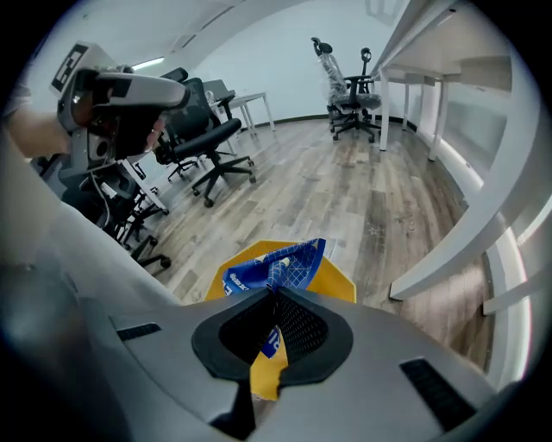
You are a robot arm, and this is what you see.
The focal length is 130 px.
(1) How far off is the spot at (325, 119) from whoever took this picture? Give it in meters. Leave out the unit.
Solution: 2.13
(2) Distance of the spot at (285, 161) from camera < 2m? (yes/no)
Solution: yes
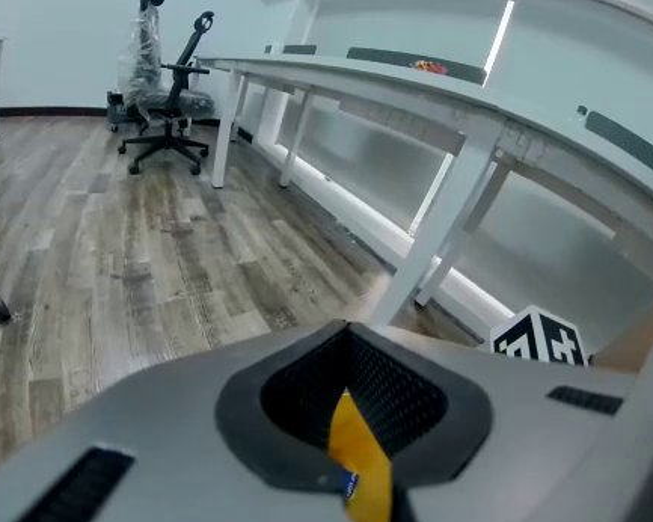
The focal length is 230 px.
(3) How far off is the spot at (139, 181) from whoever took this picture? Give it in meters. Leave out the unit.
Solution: 1.03
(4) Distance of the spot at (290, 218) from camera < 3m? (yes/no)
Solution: yes
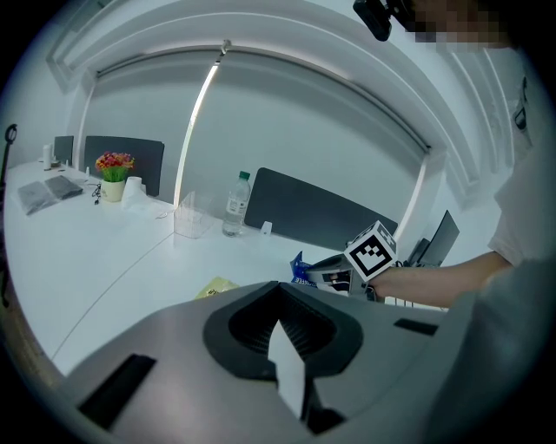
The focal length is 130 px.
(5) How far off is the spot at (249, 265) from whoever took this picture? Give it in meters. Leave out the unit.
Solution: 0.34
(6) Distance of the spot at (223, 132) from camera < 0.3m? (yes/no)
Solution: no
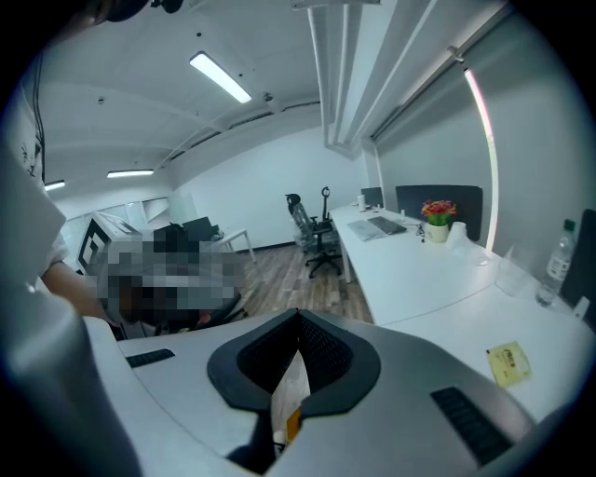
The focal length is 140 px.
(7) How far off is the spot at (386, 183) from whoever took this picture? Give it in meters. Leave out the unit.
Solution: 1.81
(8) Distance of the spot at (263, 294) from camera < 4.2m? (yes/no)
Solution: yes
